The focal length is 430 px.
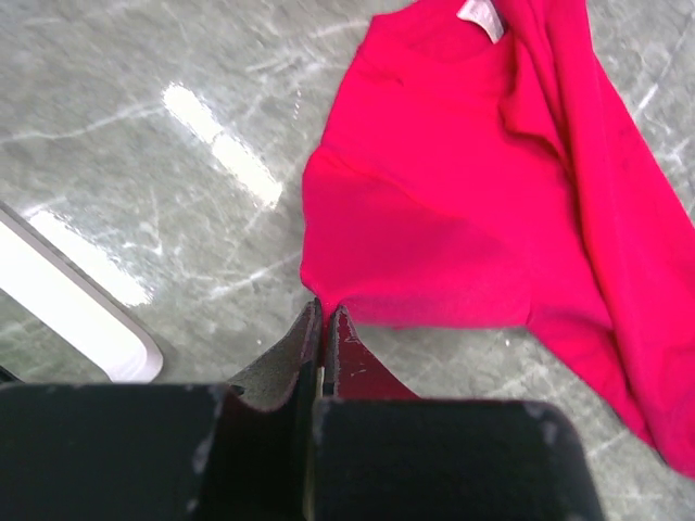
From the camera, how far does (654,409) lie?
0.38m

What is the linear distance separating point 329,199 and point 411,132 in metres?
0.09

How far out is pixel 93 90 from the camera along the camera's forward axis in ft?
0.90

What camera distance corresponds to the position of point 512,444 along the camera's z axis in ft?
0.10

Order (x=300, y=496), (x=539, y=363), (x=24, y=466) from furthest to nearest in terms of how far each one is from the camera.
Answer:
(x=539, y=363), (x=300, y=496), (x=24, y=466)

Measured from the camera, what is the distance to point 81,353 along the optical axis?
0.28 metres

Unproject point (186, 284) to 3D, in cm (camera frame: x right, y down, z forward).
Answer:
(-11.0, 1.5, 29.3)

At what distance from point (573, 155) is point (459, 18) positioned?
14.4 centimetres

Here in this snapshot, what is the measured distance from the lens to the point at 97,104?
0.27m

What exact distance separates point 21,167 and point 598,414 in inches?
19.73

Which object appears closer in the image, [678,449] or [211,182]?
[211,182]

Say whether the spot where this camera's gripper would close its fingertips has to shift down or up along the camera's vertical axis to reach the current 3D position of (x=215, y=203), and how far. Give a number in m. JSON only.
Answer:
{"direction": "up", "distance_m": 0.059}

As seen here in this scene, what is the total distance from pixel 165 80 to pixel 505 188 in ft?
0.89

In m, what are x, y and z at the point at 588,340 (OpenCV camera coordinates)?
(0.213, 0.068, 0.370)

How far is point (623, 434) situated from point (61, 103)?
0.54m

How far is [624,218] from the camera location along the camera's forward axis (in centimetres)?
37.1

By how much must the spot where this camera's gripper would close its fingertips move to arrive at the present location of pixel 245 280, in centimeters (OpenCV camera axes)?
(-6.5, -0.5, 15.4)

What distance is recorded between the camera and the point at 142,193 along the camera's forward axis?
0.28 meters

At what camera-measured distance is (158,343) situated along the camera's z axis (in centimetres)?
29.0

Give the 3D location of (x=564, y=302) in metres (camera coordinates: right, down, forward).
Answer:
(0.179, 0.032, 0.346)

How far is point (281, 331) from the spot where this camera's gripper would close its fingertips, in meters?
0.17

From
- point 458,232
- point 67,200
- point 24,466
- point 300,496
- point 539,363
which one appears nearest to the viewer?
point 24,466

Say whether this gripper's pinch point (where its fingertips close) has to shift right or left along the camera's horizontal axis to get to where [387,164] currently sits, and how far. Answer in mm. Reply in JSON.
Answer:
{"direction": "right", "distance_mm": 37}

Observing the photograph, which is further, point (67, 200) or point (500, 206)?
point (500, 206)

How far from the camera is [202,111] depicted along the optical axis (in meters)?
0.29

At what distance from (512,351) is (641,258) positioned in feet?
0.48
